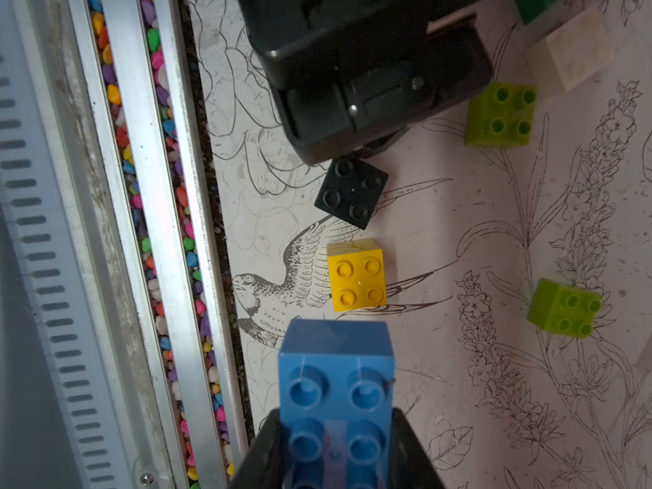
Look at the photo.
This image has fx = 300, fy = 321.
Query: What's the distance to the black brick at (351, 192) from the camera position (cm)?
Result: approximately 16.4 cm
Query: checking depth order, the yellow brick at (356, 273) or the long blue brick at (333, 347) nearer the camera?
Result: the long blue brick
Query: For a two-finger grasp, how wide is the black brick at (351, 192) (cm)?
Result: approximately 3.2 cm
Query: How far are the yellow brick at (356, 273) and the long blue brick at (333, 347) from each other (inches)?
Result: approximately 3.6 in
